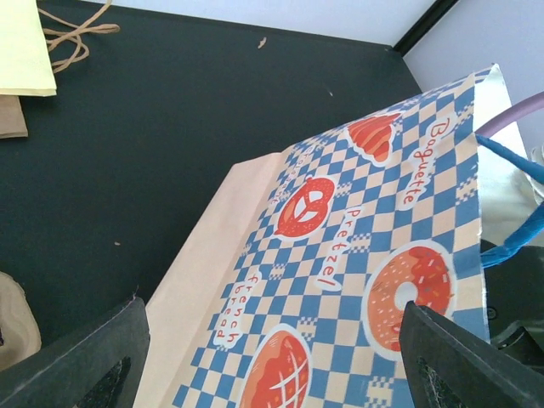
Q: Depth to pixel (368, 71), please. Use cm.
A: About 74.6 centimeters
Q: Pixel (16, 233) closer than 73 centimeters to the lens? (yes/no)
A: Yes
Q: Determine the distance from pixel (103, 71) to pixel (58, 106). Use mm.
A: About 84 millimeters
